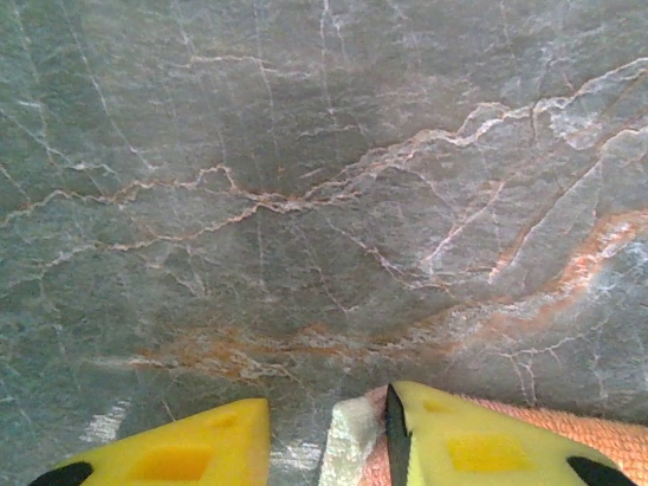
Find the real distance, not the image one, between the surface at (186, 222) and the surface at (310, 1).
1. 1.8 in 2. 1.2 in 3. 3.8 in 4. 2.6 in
1
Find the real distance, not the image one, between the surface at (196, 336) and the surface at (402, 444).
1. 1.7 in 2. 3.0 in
1
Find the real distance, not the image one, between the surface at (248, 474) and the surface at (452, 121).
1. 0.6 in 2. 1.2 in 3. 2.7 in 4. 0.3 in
3
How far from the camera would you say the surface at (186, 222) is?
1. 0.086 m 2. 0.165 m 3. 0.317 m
1
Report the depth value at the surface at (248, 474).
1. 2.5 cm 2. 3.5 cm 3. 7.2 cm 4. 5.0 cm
3
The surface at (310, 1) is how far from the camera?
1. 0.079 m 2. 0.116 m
1
